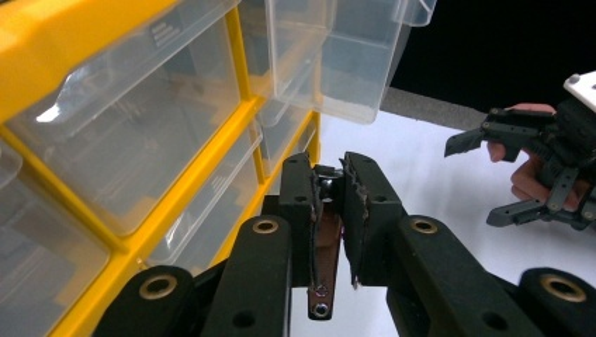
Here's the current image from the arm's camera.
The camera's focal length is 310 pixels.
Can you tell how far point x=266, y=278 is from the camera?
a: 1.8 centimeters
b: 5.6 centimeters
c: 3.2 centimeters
b: 5.6 centimeters

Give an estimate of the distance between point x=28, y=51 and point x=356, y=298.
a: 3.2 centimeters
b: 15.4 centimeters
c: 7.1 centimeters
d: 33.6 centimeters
d: 33.6 centimeters

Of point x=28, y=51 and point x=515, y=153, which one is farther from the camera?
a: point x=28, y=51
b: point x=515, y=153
b: point x=515, y=153

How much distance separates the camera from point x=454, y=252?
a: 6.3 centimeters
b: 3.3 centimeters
a: 6.3 centimeters

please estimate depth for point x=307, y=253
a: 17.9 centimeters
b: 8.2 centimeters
b: 8.2 centimeters

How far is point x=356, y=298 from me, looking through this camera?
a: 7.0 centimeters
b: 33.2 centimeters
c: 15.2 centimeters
b: 33.2 centimeters

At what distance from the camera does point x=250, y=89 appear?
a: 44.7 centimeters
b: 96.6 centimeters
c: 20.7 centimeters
c: 20.7 centimeters

